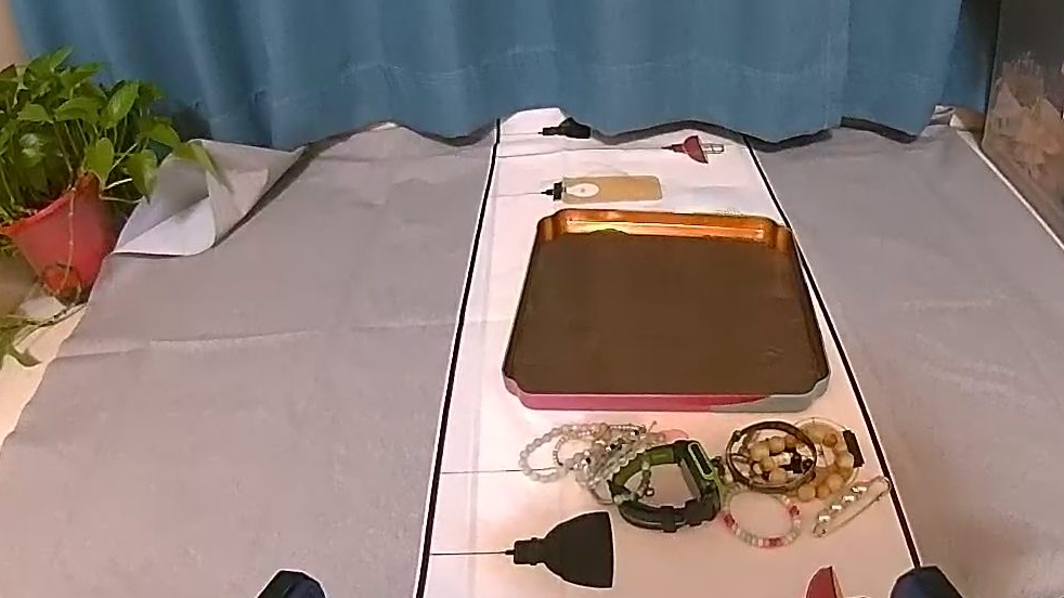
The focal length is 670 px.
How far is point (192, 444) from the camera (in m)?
0.488
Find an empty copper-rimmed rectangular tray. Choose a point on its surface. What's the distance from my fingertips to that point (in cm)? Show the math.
Where the fingertips would meet: pixel (604, 553), depth ≈ 13.1 cm
Empty copper-rimmed rectangular tray: pixel (666, 313), depth ≈ 58.2 cm
Forward = object depth - fingertip depth = 58.2 - 13.1 = 45.1 cm
Right of the fingertips ≈ 5.4 cm
Down from the fingertips ≈ -9.3 cm
Distance = sqrt(forward^2 + right^2 + down^2) = sqrt(45.1^2 + 5.4^2 + (-9.3)^2) = 46.4 cm
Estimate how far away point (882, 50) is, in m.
0.724
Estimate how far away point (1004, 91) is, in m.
0.728
